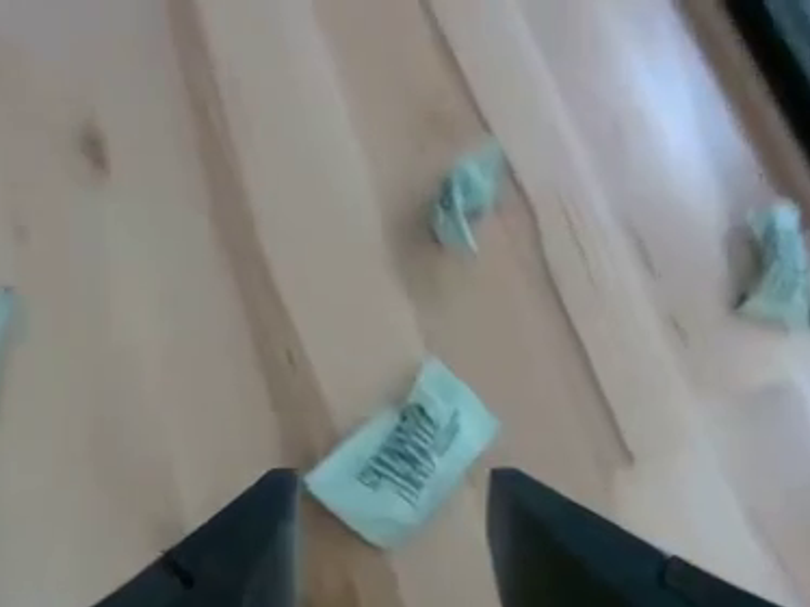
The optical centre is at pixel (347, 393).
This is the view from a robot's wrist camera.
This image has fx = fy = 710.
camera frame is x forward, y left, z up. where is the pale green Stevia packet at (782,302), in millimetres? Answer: (254, -160, 31)
